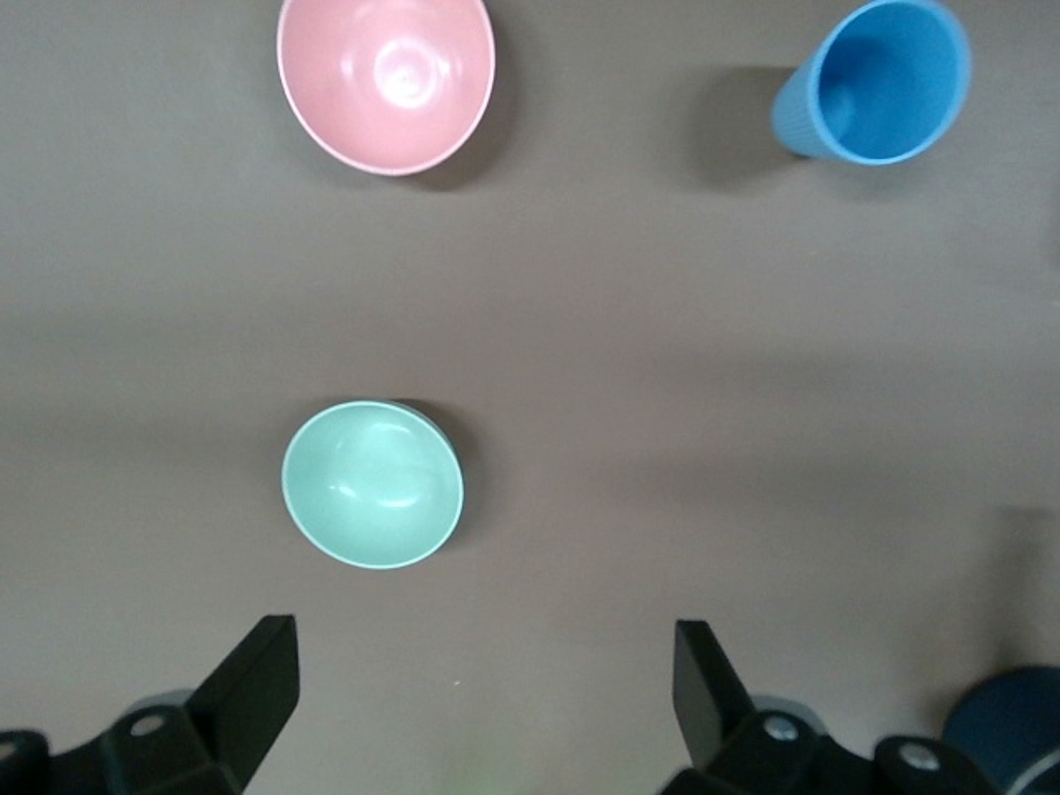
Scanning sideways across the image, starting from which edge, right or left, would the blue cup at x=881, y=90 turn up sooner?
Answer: Right.
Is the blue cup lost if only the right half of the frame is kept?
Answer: No.
